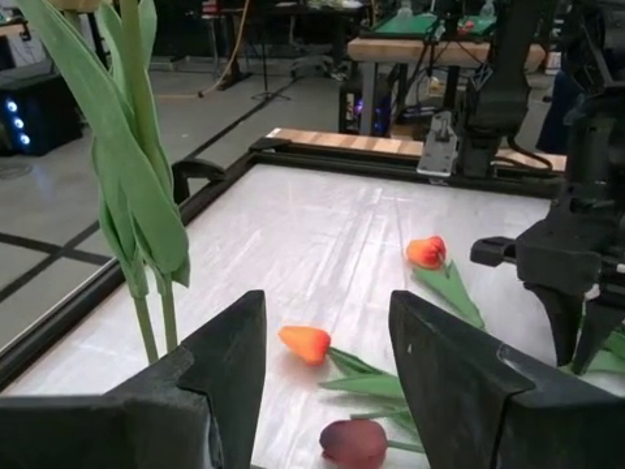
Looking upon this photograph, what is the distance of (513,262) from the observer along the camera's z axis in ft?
1.222

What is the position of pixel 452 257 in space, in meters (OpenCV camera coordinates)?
(0.164, 0.027, 0.506)

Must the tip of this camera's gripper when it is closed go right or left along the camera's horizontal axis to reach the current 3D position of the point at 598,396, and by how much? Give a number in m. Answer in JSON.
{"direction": "right", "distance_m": 0.035}

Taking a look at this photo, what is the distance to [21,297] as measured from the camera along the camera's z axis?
5.497ft

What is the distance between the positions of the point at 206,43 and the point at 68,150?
2.533m

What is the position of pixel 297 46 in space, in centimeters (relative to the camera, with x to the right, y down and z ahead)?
(-17.5, -209.6, 470.0)

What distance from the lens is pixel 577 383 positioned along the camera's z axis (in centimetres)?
6.4

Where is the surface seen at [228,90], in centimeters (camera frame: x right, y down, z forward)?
(-86.4, -147.0, 427.2)

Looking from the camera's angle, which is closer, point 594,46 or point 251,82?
point 594,46

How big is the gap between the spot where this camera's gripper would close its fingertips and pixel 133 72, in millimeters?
94

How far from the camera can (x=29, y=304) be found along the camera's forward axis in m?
1.645

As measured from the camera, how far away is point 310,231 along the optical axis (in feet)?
1.825

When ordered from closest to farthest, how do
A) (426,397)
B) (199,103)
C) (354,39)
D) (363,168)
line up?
(426,397)
(363,168)
(354,39)
(199,103)

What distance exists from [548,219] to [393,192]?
334mm

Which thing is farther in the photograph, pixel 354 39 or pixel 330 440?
pixel 354 39

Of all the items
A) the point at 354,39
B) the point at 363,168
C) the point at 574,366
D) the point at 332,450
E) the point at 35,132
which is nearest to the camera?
the point at 332,450

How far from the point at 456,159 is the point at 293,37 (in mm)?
4476

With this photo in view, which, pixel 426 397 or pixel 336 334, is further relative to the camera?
pixel 336 334

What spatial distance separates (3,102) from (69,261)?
1.678 m

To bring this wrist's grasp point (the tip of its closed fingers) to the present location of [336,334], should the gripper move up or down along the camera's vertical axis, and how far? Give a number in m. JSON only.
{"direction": "down", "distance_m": 0.074}

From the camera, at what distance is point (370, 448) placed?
28.3 centimetres

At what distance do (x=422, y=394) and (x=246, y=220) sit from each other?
1.667 ft

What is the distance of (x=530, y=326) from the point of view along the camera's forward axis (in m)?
0.412

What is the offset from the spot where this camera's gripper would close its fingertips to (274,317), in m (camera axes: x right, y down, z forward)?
(-0.043, 0.063, 0.312)

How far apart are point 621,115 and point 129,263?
1.026ft

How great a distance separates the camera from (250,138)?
10.237 feet

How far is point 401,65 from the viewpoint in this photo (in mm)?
2376
